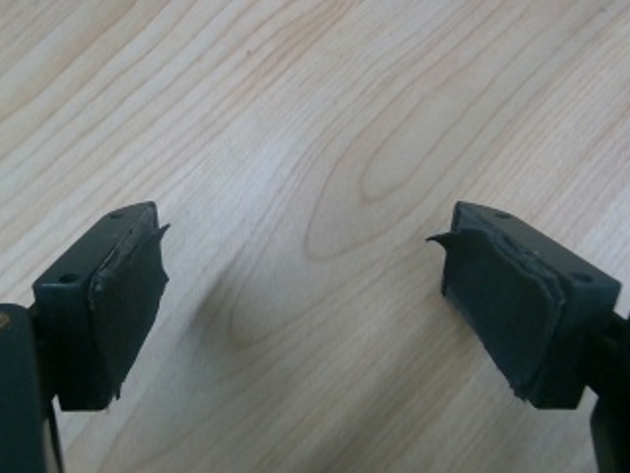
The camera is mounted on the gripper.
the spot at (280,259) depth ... 114 millimetres
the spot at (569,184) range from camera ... 115 millimetres
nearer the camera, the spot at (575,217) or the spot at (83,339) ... the spot at (83,339)
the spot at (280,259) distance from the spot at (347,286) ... 19 millimetres
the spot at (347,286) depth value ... 111 millimetres
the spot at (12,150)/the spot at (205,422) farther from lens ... the spot at (12,150)
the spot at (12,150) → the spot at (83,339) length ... 104 millimetres
